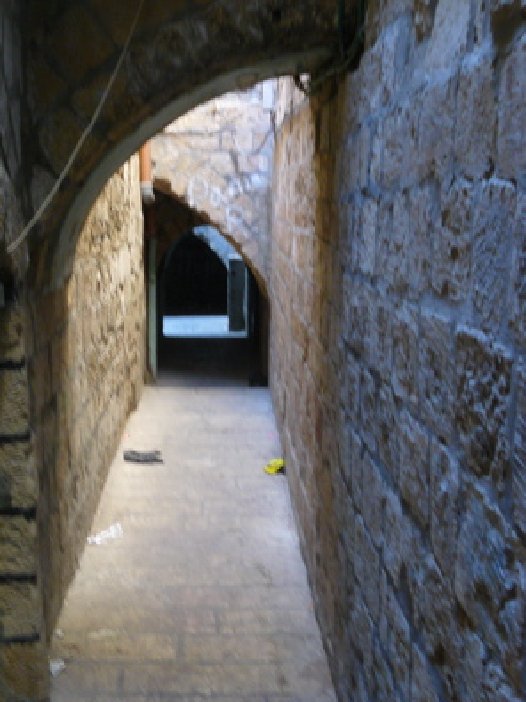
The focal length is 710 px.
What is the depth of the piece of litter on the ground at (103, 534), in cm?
405.1
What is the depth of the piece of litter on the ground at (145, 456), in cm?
525.4
